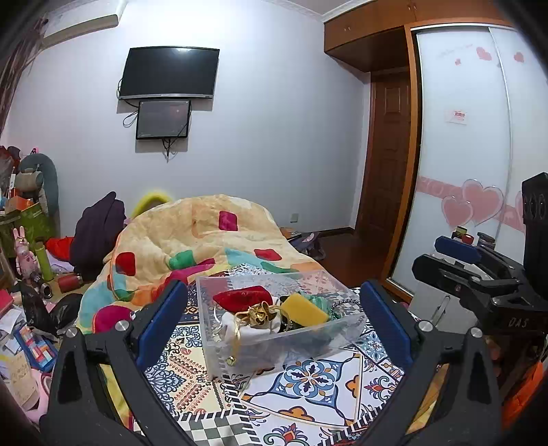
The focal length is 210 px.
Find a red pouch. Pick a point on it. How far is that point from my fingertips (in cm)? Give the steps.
Where the fingertips would meet: pixel (274, 276), depth: about 13.1 cm
Red pouch: pixel (245, 297), depth: about 24.8 cm
Forward = object depth - fingertip depth = 24.8 - 13.1 = 11.7 cm
Right of the fingertips: about -3.6 cm
Down from the fingertips: about 5.9 cm
Straight-line distance = sqrt(forward^2 + right^2 + down^2) = sqrt(11.7^2 + (-3.6)^2 + 5.9^2) = 13.6 cm
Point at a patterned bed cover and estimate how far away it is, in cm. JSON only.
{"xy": [319, 381], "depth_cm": 22.4}
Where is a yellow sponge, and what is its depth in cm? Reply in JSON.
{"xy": [307, 310], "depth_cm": 27.1}
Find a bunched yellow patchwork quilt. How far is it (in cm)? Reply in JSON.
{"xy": [202, 247], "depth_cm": 68.8}
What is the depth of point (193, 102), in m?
1.33
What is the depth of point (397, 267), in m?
1.33
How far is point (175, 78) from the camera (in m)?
1.15
